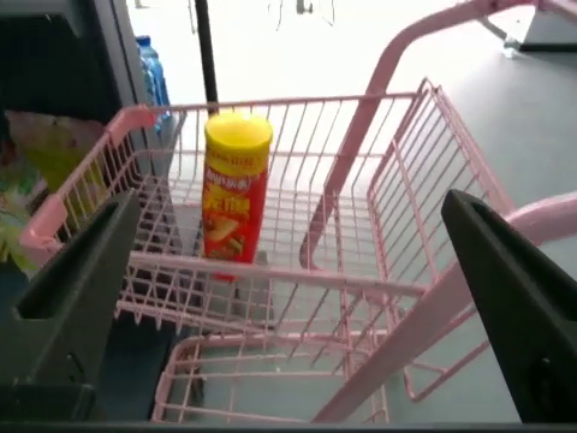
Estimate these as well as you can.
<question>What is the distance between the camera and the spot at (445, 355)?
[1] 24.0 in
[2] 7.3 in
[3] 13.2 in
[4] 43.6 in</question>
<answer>4</answer>
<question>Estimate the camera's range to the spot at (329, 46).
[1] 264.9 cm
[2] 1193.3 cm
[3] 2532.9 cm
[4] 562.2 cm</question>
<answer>1</answer>
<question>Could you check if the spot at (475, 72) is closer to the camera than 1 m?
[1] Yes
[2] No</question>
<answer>2</answer>
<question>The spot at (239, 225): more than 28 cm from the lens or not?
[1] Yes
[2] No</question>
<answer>1</answer>
